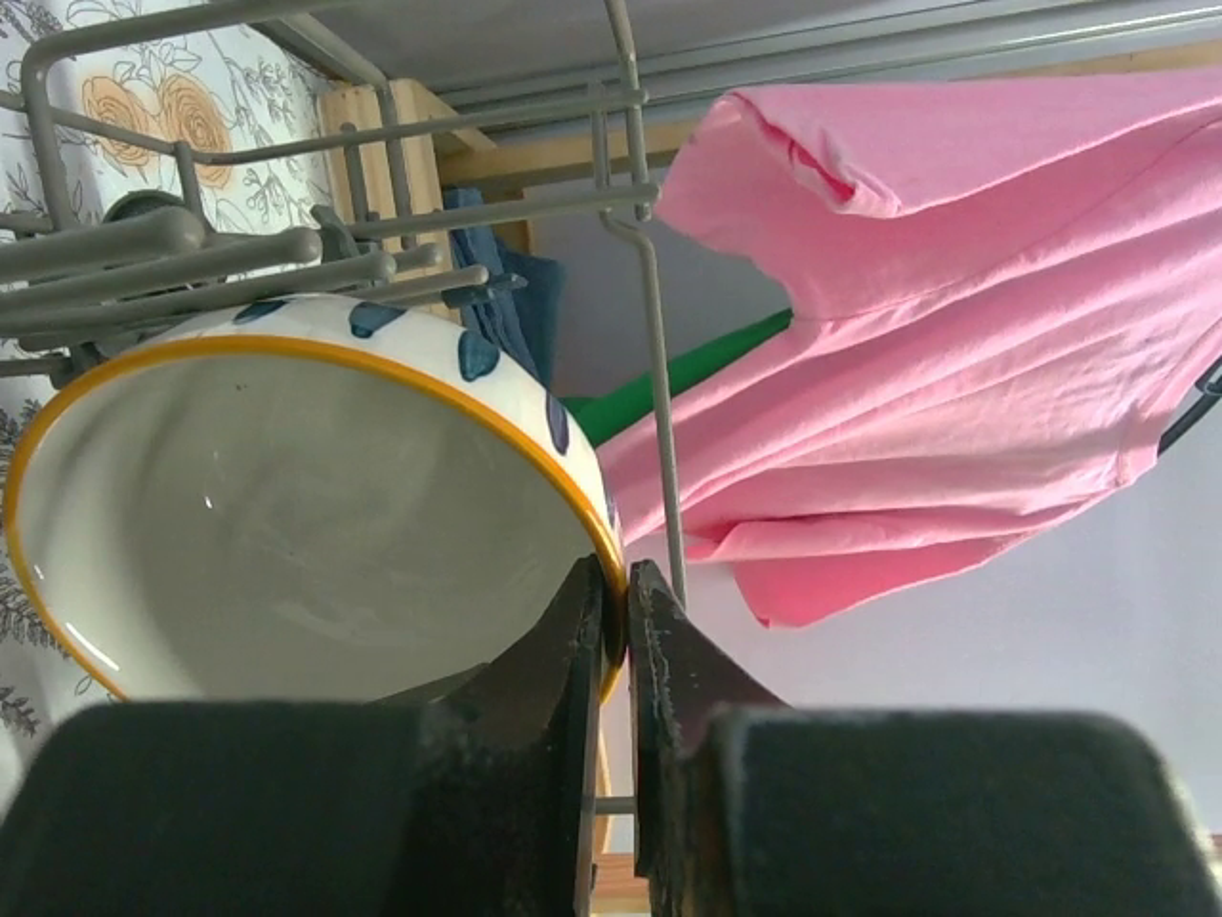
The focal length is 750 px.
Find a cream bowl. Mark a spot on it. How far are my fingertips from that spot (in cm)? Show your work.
Where the fingertips would meet: pixel (614, 561), depth ≈ 14.9 cm
Cream bowl: pixel (308, 497), depth ≈ 16.7 cm
Forward = object depth - fingertip depth = 16.7 - 14.9 = 1.8 cm
Right of the fingertips ≈ -6.9 cm
Down from the fingertips ≈ -1.2 cm
Straight-line distance = √(forward² + right² + down²) = √(1.8² + (-6.9)² + (-1.2)²) = 7.2 cm
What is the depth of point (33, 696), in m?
0.183
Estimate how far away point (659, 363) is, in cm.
20.1
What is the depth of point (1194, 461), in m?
0.560
